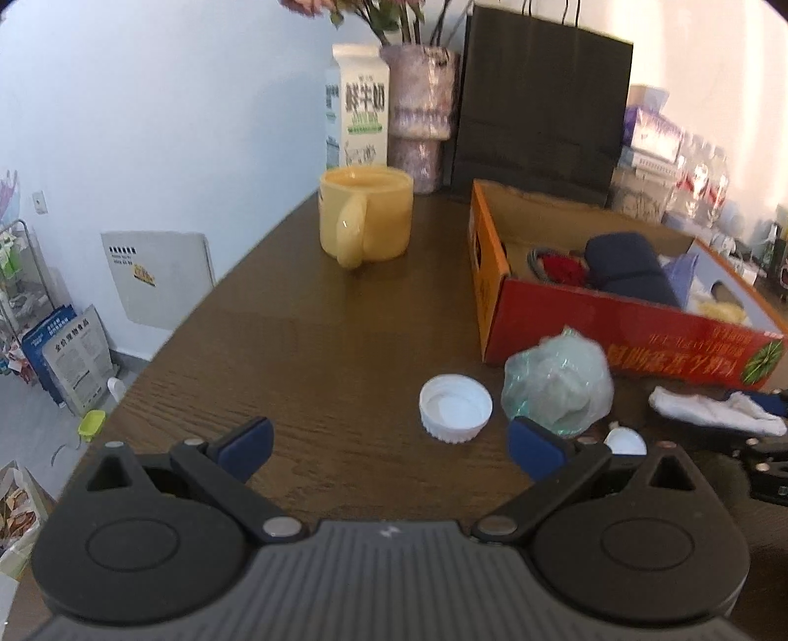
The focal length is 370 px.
- Roughly where is the yellow mug relative to the camera, in metres? Use x right, y down, z forward for the axes and give x, y, z.
= [-0.021, -0.115, 0.319]
